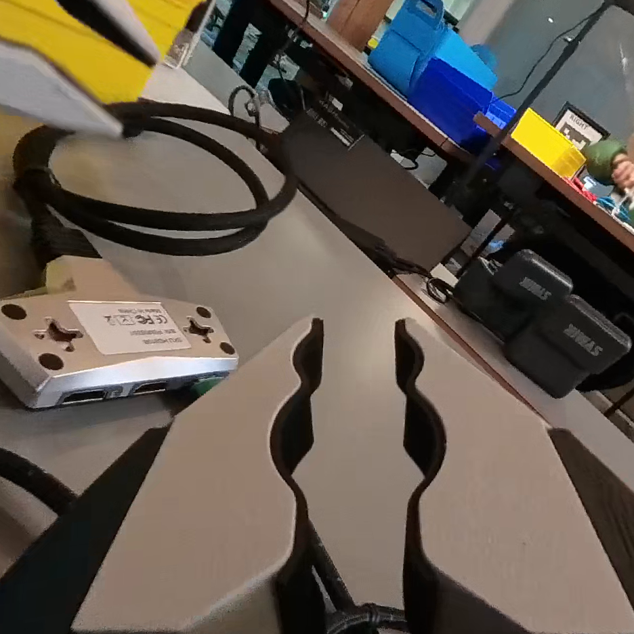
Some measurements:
Query: Need depth of the point at (207, 446) from the camera. In cm, please. Tell me briefly.
Result: Along the camera's viewing axis, the point at (207, 446) is 9.2cm out.
Query: Need depth of the upside-down silver switch at pixel (101, 347) from the camera. In cm, please. Tell me briefly.
Result: Along the camera's viewing axis, the upside-down silver switch at pixel (101, 347) is 19.6cm out.
Query: Need depth of the point at (462, 227) from the camera. In cm, please. Tell me briefly.
Result: Along the camera's viewing axis, the point at (462, 227) is 59.8cm out.
